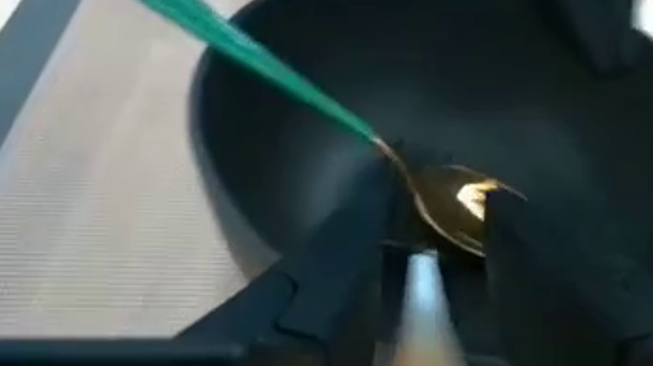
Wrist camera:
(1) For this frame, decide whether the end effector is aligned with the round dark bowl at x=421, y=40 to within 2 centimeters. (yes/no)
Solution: Yes
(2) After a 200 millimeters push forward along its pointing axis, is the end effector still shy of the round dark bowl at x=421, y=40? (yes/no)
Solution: No
